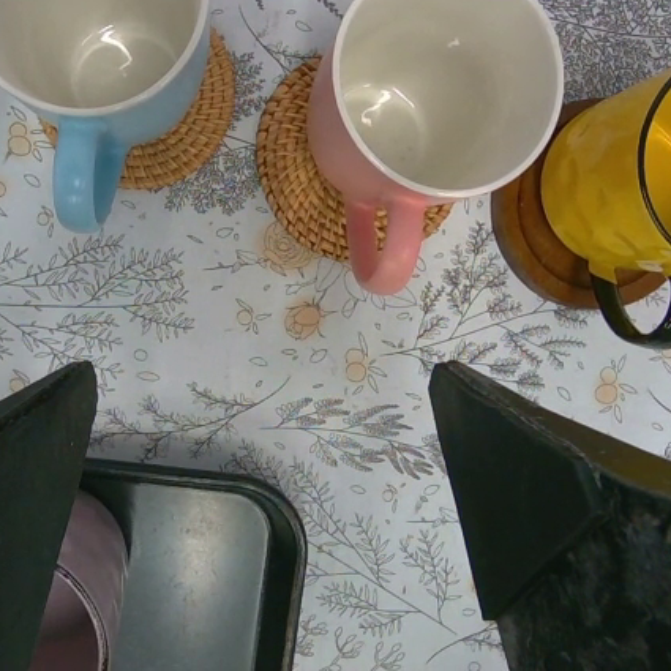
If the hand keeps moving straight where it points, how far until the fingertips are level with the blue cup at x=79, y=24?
Something like 19.5 centimetres.
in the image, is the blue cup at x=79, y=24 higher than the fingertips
Yes.
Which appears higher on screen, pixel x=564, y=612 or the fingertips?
In the 2D image, the fingertips appear higher than pixel x=564, y=612.
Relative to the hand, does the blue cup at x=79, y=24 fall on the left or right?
Hmm, left.
